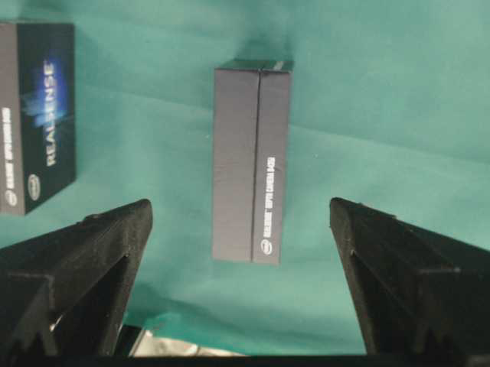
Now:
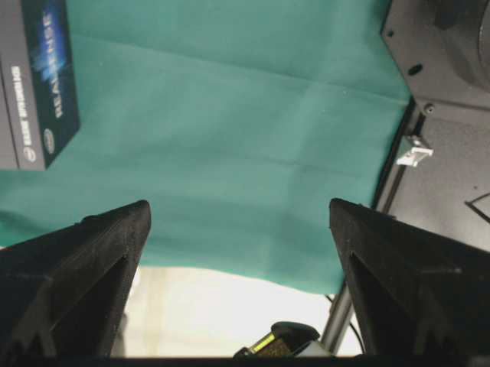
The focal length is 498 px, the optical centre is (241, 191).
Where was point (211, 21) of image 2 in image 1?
[437, 113]
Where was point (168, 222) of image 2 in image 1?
hidden
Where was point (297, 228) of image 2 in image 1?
out of view
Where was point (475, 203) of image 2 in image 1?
out of view
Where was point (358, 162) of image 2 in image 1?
out of view
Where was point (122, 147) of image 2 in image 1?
[323, 239]
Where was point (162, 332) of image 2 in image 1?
out of view
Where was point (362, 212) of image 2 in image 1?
on the gripper
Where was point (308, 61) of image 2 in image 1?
out of view
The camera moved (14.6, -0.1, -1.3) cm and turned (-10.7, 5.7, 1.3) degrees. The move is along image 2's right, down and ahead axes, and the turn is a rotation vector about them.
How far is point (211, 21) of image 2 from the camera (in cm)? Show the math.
In image 1: (437, 113)
Lens distortion: small
With the camera's turn undone = (437, 113) rotated by (10.7, -5.7, -1.3) degrees = (387, 14)
Parallax in x = 387 - 211 = 176 px
Pixels from centre = 387 - 241 = 146 px
Depth = (focal length × move right - pixels from centre × move ahead) / parallax = (498 × 14.6 - 146 × (-1.3)) / 176 = (7270.8 - (-189.8)) / 176 = 7460.6 / 176 = 42.4 cm
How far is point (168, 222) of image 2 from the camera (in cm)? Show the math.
In image 1: hidden, so can't triangulate
Depth ≈ 53.3 cm
